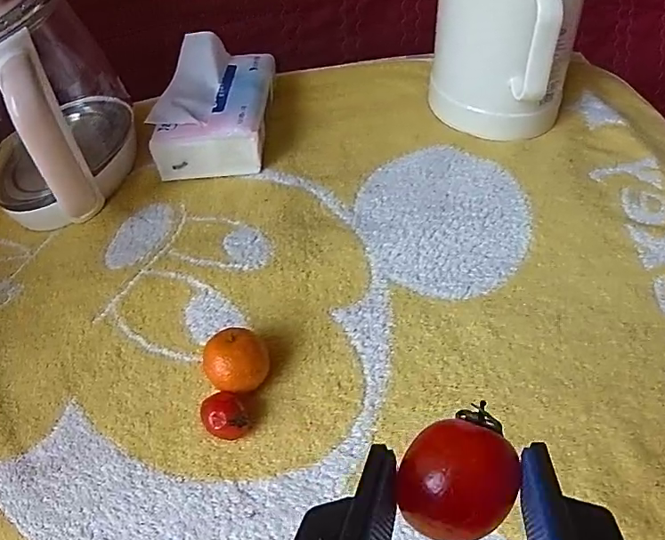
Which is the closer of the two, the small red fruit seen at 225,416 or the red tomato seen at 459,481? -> red tomato
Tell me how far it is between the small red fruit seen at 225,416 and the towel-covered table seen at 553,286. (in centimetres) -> 23.3
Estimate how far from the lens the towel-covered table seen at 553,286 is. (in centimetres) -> 35.7
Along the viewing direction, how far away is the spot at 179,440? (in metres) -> 0.312
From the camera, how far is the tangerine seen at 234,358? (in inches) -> 12.2
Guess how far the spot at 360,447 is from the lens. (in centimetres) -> 29.8
